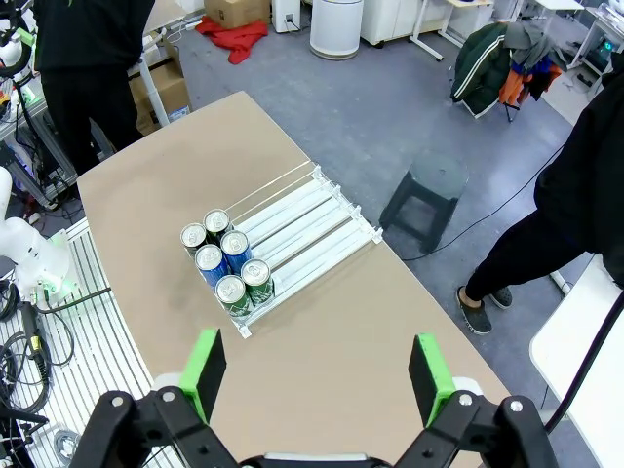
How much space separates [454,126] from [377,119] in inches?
22.18

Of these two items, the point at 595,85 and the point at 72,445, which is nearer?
the point at 72,445

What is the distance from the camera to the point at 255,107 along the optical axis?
1.003m

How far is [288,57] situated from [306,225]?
87.11 inches

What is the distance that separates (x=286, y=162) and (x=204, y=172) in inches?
8.63

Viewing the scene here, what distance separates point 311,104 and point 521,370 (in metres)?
2.077

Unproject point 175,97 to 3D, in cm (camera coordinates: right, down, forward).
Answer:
(-82.3, -88.5, 190.0)

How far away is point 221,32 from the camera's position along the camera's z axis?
2524 mm

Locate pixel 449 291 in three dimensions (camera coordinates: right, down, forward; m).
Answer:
(0.722, 0.248, 1.715)

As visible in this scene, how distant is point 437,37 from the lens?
279.4cm

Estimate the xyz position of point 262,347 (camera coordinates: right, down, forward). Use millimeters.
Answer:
(-98, 211, 685)

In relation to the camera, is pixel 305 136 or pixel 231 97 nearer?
pixel 231 97

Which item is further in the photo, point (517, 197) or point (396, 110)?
point (396, 110)

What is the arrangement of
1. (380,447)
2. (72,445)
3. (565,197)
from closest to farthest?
(380,447) → (72,445) → (565,197)

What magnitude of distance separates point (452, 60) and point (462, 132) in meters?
0.934

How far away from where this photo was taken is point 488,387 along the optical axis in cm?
64.2

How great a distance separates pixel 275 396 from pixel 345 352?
166 millimetres

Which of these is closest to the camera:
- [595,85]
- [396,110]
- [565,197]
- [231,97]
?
[565,197]

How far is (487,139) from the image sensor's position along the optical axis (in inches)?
86.31

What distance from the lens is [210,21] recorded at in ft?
8.778

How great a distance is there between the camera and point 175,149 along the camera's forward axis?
3.031ft

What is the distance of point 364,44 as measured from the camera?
8.612ft

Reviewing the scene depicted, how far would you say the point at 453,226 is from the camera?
1878mm
